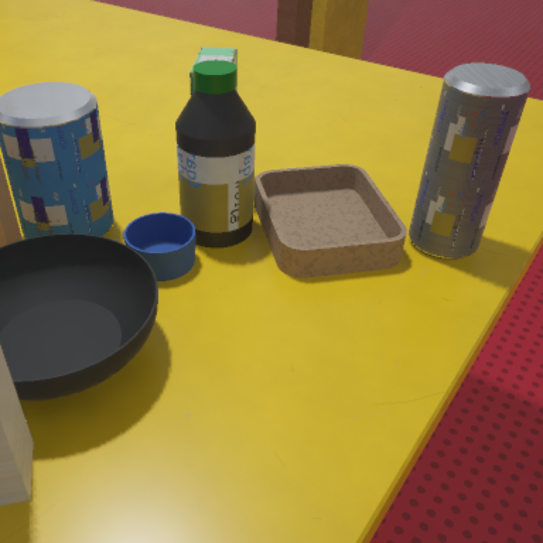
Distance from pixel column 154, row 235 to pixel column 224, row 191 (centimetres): 7.0
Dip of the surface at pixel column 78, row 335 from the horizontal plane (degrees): 0
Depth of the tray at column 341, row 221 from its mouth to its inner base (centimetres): 2.1
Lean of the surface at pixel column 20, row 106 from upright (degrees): 90
